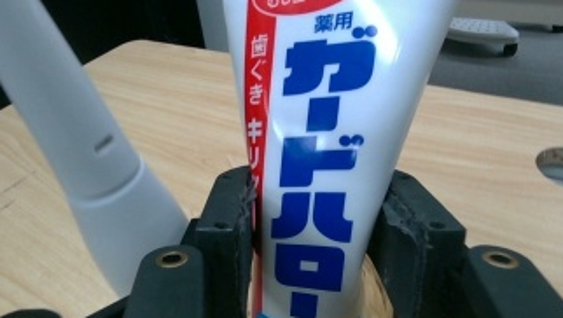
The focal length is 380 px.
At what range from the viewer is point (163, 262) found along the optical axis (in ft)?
0.22

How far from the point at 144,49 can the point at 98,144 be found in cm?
49.2

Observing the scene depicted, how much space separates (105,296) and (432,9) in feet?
0.77

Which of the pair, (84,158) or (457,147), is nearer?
(84,158)

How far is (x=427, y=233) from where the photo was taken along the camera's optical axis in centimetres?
7.1

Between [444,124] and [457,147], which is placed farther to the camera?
[444,124]

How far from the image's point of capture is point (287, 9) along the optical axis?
86 millimetres

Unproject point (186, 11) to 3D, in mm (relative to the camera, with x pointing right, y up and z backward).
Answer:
(-385, 596, -1551)

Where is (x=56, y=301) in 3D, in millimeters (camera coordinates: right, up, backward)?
(-139, -88, -229)

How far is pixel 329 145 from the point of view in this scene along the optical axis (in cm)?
8.4

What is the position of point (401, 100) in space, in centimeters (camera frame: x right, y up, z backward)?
(2.6, 1.2, -8.2)

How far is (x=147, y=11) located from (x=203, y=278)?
1.53m

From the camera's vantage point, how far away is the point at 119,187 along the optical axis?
0.09 m

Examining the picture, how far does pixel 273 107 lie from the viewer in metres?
0.09

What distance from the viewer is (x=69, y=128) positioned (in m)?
0.08

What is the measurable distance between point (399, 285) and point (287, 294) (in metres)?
0.03

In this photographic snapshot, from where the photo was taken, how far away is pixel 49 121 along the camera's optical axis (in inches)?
2.95

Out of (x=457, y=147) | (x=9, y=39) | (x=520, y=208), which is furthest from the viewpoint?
(x=457, y=147)

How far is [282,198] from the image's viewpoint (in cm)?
8.8

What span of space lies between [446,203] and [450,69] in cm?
139.0

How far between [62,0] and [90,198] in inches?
53.92

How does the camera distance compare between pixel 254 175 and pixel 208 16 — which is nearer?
pixel 254 175

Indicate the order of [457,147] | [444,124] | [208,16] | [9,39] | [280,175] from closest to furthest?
1. [9,39]
2. [280,175]
3. [457,147]
4. [444,124]
5. [208,16]
